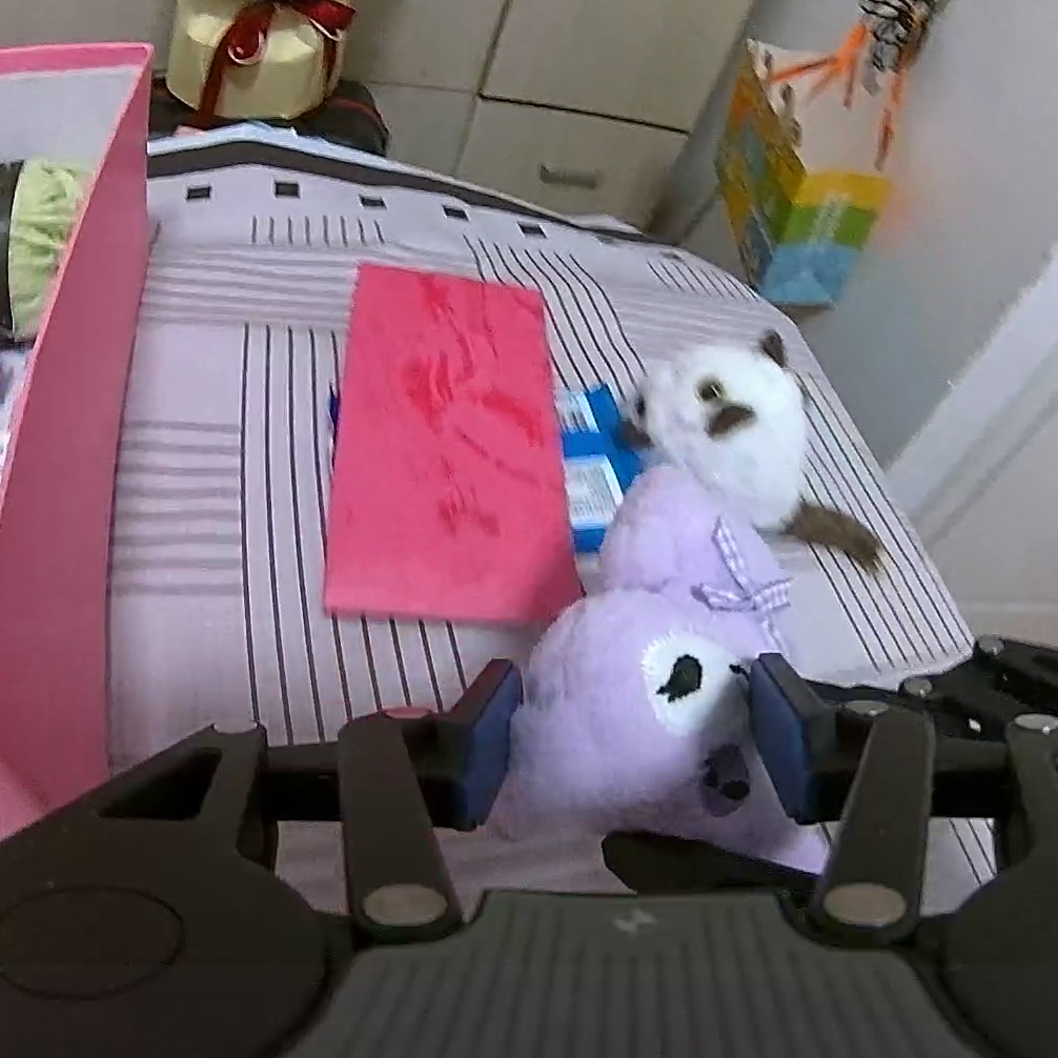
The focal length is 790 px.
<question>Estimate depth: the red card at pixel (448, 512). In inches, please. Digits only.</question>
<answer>10.6</answer>
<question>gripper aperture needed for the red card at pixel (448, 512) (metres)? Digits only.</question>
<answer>0.088</answer>
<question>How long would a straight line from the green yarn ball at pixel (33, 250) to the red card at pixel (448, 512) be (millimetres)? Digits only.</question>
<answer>195</answer>
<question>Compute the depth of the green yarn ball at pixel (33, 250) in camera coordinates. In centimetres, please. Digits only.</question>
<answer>22.2</answer>
